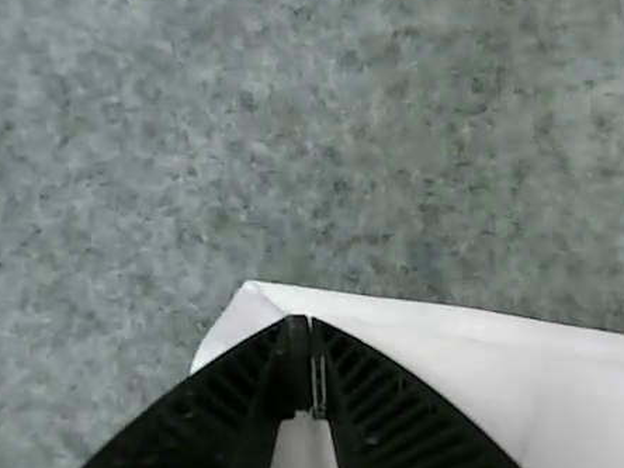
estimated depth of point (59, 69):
0.13 m
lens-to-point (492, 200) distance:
0.14 m
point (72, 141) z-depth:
0.13 m
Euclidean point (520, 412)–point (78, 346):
0.09 m
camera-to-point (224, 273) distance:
0.13 m
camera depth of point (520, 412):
0.13 m
